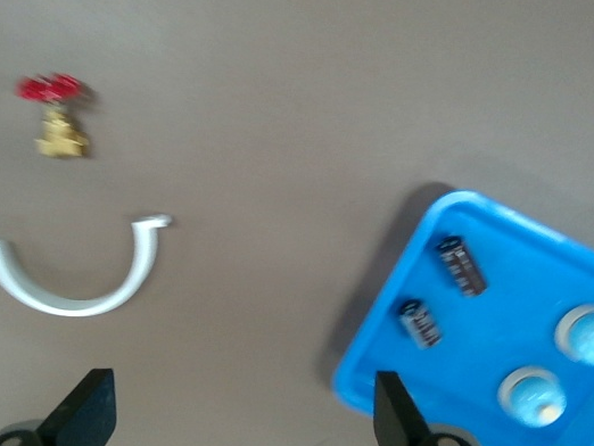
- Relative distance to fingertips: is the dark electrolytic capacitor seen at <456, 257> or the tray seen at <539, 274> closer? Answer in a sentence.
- It's the dark electrolytic capacitor that's closer.
